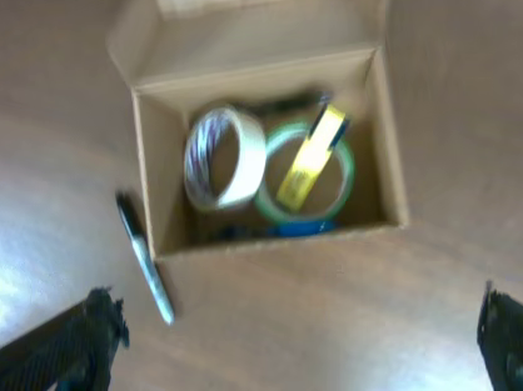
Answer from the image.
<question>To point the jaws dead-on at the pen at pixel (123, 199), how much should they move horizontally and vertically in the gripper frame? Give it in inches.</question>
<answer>Left by 7.1 in, down by 5.1 in.</answer>
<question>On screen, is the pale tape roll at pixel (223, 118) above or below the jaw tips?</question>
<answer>Above.</answer>
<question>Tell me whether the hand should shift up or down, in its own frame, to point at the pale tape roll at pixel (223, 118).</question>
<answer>Down.</answer>
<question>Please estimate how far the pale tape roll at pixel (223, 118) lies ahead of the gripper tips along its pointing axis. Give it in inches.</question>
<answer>11.2 in.</answer>
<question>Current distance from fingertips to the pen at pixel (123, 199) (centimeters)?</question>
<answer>35.9 cm.</answer>
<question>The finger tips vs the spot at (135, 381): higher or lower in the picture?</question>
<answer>Higher.</answer>
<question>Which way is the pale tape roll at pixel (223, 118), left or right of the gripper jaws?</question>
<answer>Left.</answer>
